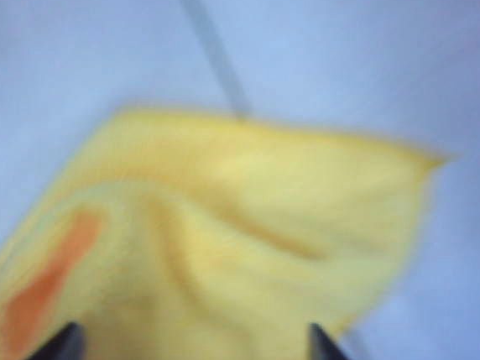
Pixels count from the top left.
Say whether the cloth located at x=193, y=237 is less than 3 centimetres from the pincer tips. -> no
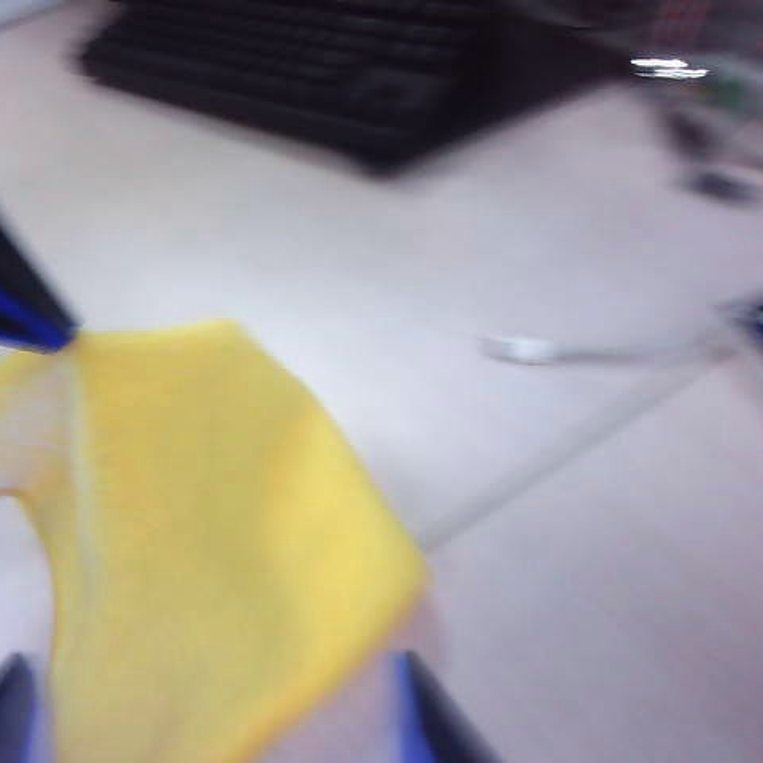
Say whether the cloth located at x=229, y=555 is less than 40 centimetres from the pincer tips. -> yes
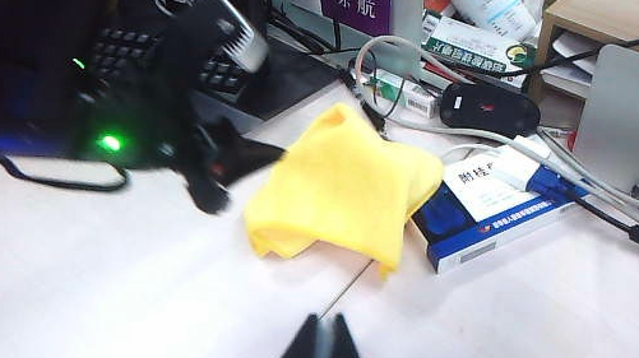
Say whether the cloth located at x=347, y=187 is less than 20 centimetres from the pincer tips. -> no
